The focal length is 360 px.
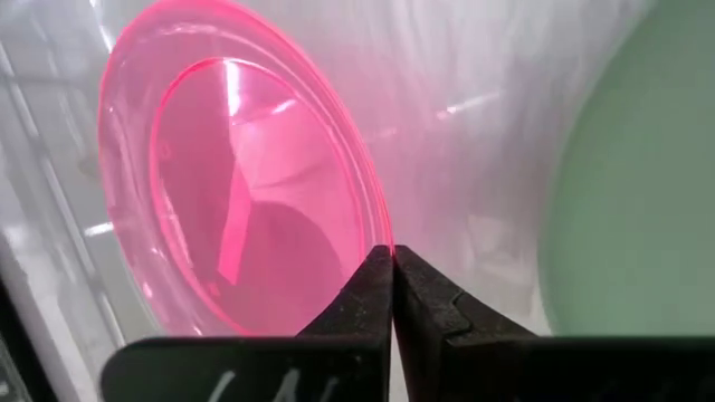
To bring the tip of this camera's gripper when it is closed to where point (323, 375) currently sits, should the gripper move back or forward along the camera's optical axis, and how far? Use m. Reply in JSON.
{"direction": "back", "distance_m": 0.074}

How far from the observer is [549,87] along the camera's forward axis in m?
0.127

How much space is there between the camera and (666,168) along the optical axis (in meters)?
0.120

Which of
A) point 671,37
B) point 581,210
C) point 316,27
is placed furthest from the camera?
point 316,27

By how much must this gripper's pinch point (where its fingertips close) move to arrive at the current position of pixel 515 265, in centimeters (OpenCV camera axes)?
(5.3, 0.6, 3.8)

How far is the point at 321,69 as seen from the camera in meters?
0.159

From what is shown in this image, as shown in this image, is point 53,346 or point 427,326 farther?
point 53,346

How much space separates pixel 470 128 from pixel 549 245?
0.180ft

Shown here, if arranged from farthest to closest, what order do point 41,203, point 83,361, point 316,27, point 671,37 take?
point 83,361, point 41,203, point 316,27, point 671,37

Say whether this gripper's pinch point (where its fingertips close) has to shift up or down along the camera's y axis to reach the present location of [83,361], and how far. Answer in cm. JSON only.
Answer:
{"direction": "down", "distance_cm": 12.0}

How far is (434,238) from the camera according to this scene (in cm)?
15.9

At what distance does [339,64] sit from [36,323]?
38.3 centimetres

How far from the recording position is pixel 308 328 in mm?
61

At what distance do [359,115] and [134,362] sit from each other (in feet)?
0.443

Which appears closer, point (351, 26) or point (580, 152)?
point (580, 152)

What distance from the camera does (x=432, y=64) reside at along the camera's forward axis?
140 millimetres

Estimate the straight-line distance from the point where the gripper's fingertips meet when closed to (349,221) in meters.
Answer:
0.059

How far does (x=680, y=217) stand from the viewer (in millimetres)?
122

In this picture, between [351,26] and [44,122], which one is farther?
[44,122]

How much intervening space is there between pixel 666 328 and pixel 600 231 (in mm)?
43

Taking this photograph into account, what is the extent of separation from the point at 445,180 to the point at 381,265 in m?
0.071

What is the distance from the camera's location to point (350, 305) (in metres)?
0.069

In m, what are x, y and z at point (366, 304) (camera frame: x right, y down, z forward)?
(0.001, 0.019, 0.070)

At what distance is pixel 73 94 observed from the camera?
23.0 centimetres

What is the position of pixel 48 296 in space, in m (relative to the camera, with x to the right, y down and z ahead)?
(-0.271, 0.080, 0.311)

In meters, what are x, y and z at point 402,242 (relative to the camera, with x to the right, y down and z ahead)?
(0.019, 0.017, 0.165)

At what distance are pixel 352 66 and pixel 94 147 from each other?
191mm
